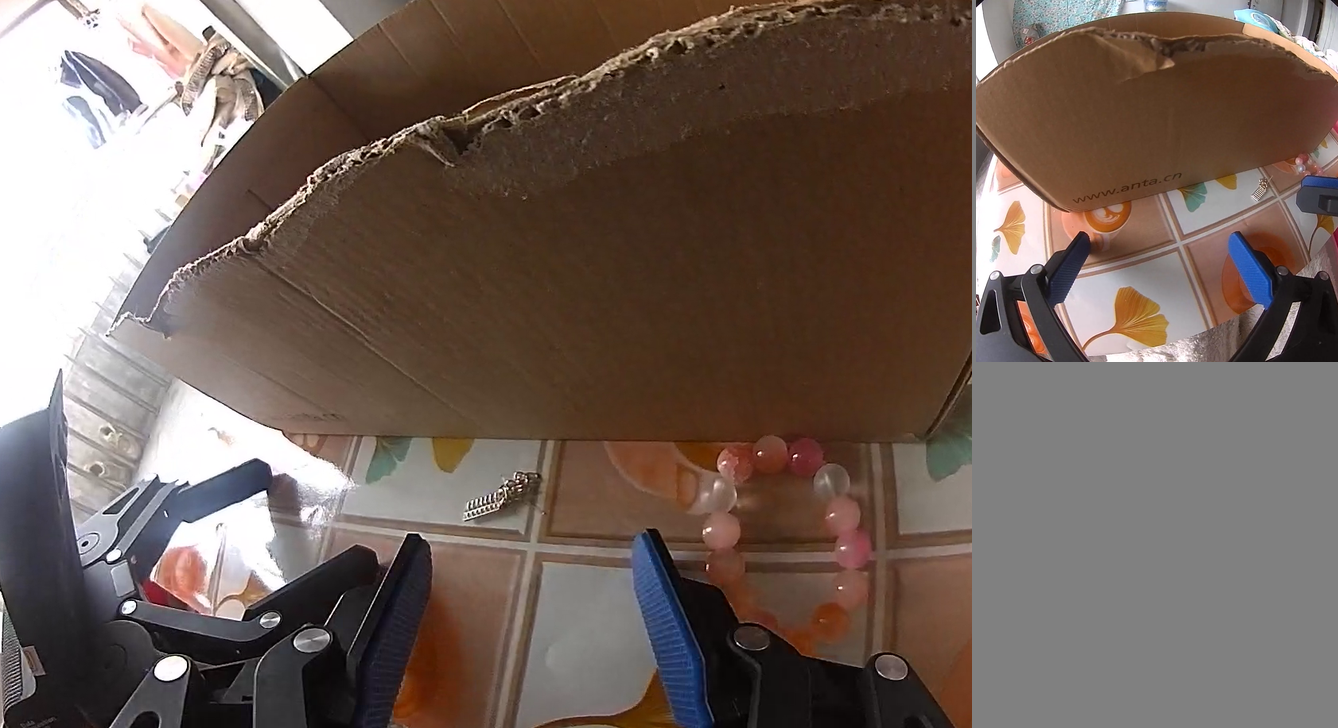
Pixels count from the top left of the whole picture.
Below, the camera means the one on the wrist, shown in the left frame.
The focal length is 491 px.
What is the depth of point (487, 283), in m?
0.090
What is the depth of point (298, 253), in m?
0.089
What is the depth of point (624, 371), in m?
0.113
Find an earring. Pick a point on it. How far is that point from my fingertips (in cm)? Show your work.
Where the fingertips would meet: pixel (538, 562), depth ≈ 12.9 cm
Earring: pixel (502, 497), depth ≈ 16.5 cm
Ahead = object depth − fingertip depth = 16.5 − 12.9 = 3.6 cm
Right of the fingertips ≈ -1.2 cm
Down from the fingertips ≈ -1.3 cm
Straight-line distance = √(ahead² + right² + down²) = √(3.6² + (-1.2)² + (-1.3)²) = 4.0 cm
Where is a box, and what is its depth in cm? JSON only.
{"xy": [641, 262], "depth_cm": 7.7}
